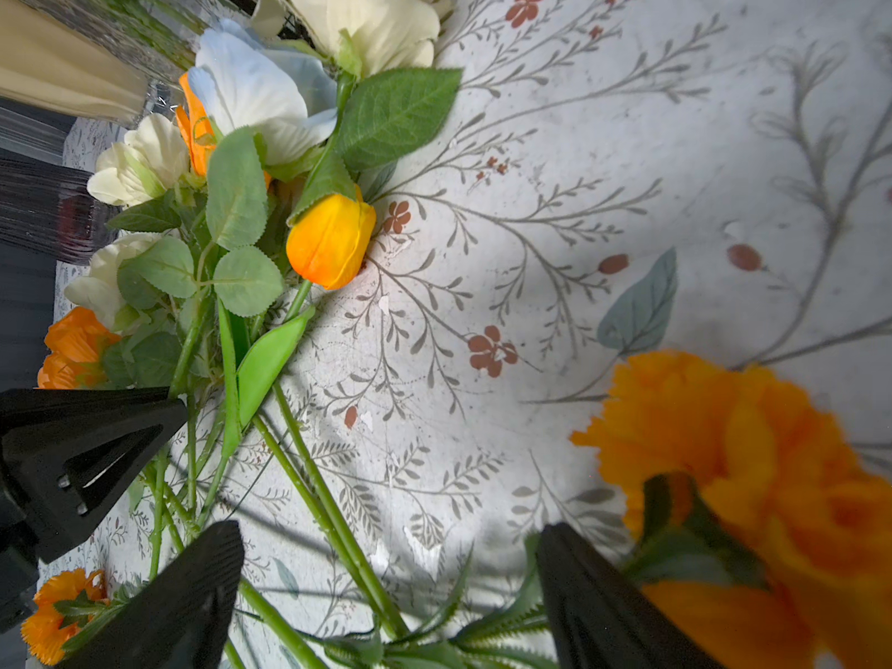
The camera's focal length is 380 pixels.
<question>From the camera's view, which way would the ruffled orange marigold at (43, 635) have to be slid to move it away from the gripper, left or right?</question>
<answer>left</answer>
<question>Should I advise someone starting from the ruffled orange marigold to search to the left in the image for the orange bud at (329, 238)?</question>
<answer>no</answer>
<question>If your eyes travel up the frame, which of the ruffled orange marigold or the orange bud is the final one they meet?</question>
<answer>the orange bud</answer>
